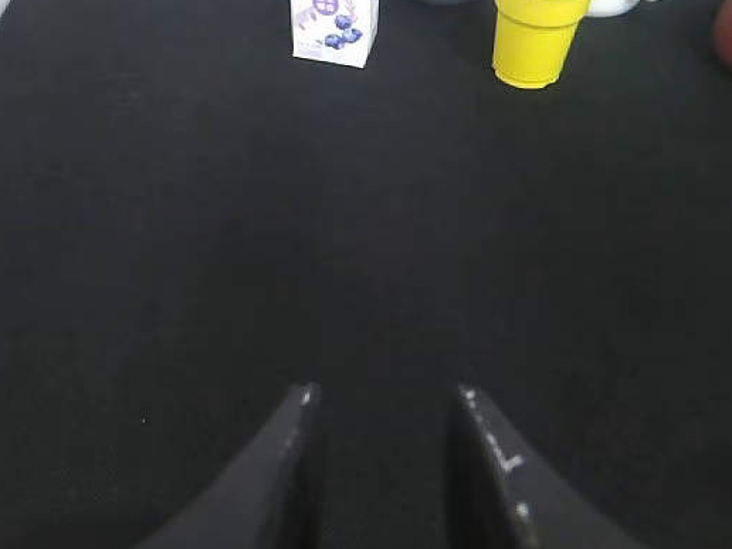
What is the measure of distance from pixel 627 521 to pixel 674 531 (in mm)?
17

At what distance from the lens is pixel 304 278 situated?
348 millimetres

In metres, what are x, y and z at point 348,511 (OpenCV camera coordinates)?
(-0.007, 0.091, 0.273)

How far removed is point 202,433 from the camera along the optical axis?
29.3 centimetres

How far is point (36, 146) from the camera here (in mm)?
408

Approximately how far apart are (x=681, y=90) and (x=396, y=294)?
0.262 m

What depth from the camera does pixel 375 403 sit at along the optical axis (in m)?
0.303

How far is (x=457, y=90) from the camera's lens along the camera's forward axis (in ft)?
1.492

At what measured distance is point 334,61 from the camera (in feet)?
1.552

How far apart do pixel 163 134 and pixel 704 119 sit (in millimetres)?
335

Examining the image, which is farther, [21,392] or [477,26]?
[477,26]

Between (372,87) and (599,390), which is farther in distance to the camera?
(372,87)

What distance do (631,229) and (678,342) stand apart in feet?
0.242

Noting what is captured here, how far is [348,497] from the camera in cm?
27.7

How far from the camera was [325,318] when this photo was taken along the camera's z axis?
0.332 metres

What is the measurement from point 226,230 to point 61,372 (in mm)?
106

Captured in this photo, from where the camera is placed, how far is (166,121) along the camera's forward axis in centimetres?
42.6

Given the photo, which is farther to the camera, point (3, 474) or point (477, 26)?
point (477, 26)

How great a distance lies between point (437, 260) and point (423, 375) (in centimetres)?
6.9

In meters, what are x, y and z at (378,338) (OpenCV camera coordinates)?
(0.006, 0.030, 0.326)

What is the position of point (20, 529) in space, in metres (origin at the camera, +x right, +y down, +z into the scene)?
(-0.129, 0.095, 0.267)
